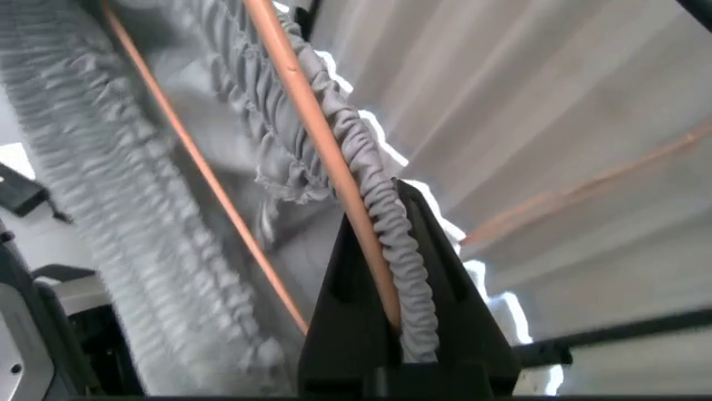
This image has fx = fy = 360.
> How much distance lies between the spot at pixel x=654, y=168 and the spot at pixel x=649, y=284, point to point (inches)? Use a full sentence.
The estimated distance from the spot at pixel x=649, y=284 to the spot at pixel x=654, y=168 is 13.0 in.
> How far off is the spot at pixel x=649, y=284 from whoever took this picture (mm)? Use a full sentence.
Relative to the camera, the spot at pixel x=649, y=284 sits at a depth of 964 mm.
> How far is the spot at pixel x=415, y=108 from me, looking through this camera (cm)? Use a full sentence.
The camera sees the spot at pixel x=415, y=108 at a depth of 142.2 cm.
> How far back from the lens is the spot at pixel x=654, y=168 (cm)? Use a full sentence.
The spot at pixel x=654, y=168 is at a depth of 86.3 cm.
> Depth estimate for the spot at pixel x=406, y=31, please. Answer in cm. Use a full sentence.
The spot at pixel x=406, y=31 appears at a camera distance of 129.9 cm.
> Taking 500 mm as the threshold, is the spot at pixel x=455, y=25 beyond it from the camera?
yes
